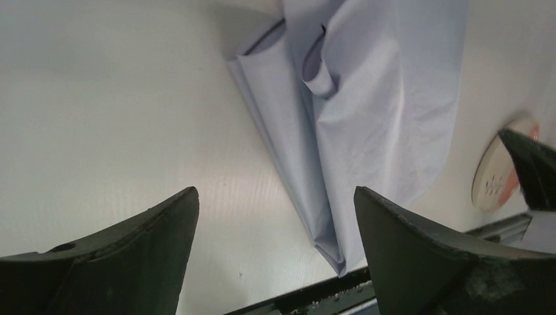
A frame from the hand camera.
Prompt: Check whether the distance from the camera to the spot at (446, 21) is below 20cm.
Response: no

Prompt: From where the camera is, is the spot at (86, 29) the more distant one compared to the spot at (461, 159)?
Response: no

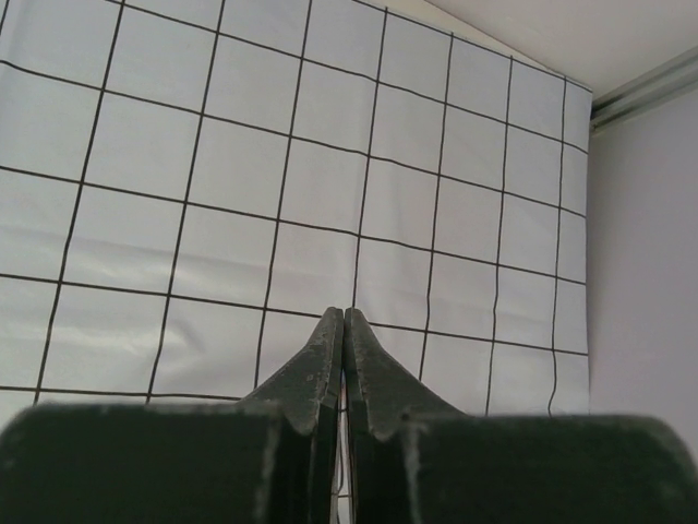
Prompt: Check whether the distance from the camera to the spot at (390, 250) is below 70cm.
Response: yes

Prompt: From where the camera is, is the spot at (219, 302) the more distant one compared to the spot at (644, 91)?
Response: no

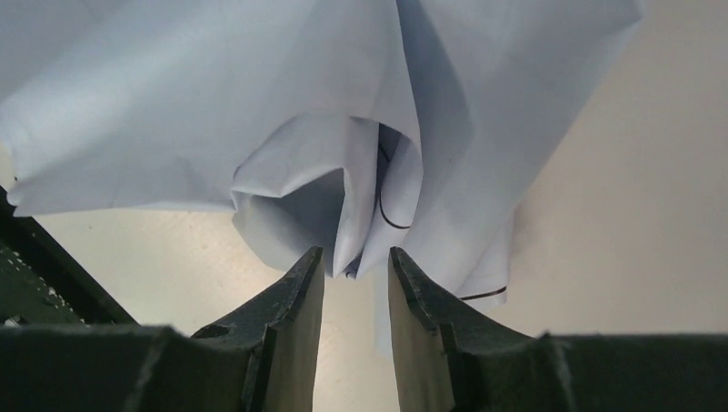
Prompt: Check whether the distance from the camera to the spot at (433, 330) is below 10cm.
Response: yes

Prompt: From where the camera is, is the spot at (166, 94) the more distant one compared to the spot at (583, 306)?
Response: no

